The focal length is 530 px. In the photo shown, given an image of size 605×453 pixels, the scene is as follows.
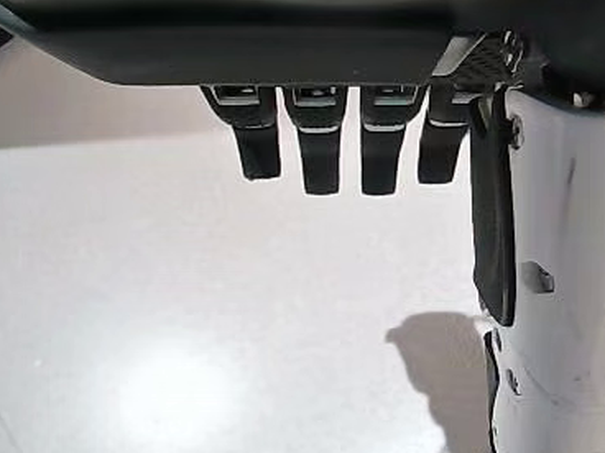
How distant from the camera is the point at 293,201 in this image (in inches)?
27.06

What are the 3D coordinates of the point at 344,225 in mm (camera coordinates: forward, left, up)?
(658, -52, 1)

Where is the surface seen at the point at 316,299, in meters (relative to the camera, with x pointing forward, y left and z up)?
(0.632, -0.017, -0.087)

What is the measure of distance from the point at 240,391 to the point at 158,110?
16.70 inches

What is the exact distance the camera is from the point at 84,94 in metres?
0.85

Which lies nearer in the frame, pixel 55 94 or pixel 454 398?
pixel 454 398

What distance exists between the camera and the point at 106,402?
2.135 feet

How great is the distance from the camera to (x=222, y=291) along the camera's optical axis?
0.67m

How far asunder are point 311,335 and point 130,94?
46.5 centimetres

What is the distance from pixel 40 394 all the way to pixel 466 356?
1.667 feet

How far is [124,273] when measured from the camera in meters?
0.71

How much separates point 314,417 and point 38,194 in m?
0.51

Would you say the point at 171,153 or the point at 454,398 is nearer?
the point at 454,398

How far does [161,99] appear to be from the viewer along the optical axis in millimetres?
806

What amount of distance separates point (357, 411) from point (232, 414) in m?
0.14

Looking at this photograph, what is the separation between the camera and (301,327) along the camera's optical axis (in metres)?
0.62

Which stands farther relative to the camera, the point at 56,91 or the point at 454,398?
the point at 56,91

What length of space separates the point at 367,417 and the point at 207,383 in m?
0.19

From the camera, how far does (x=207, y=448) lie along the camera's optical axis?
0.60 meters

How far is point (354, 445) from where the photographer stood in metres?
0.56

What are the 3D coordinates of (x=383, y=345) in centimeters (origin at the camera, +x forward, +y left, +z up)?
(59.2, -9.1, -13.4)
